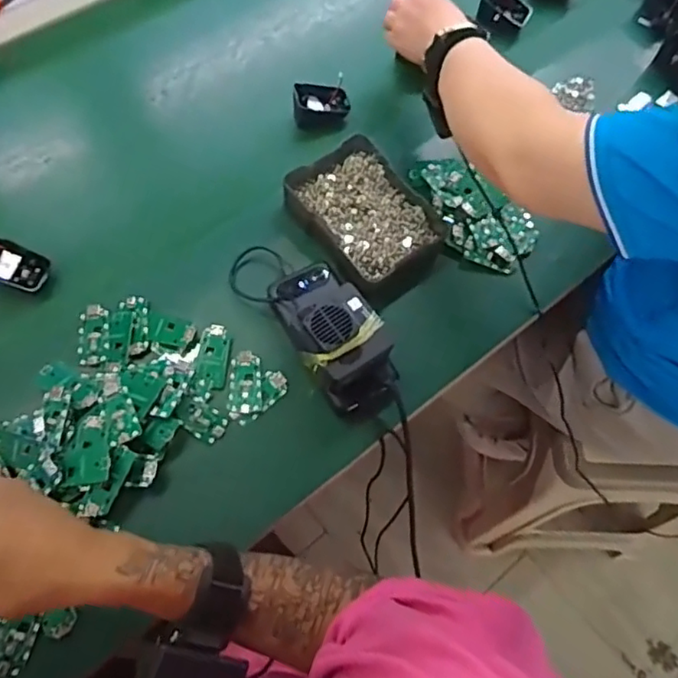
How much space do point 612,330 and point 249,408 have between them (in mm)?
426

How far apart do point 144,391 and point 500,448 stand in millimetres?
728

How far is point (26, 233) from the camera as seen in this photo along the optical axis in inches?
25.81

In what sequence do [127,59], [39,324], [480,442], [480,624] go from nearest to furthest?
[480,624]
[39,324]
[127,59]
[480,442]

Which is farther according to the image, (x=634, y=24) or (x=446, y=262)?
(x=634, y=24)

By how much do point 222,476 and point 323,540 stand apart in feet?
2.398

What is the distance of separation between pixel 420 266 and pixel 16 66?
22.64 inches

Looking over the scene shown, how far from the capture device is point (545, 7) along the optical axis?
86.9 cm

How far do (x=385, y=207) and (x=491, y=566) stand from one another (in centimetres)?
86.5

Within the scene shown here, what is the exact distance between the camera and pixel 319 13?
868mm

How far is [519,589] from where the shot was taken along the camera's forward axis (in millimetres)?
1188

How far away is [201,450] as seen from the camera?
1.908 feet

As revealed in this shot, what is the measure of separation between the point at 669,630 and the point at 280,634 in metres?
1.092

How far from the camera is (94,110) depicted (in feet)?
2.612

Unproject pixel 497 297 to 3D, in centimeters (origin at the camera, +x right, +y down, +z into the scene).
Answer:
(17.7, -4.7, 66.8)

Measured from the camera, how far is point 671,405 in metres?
0.678

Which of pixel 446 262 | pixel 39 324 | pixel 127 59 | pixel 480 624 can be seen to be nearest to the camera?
pixel 480 624

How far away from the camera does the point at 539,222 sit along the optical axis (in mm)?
699

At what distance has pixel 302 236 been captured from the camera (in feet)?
2.256

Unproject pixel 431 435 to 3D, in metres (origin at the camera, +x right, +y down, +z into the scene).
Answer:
(0.207, 0.215, 1.327)

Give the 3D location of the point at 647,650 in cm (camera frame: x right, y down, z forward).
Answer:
(61.9, 62.5, 119.6)

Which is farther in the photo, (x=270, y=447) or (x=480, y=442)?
(x=480, y=442)
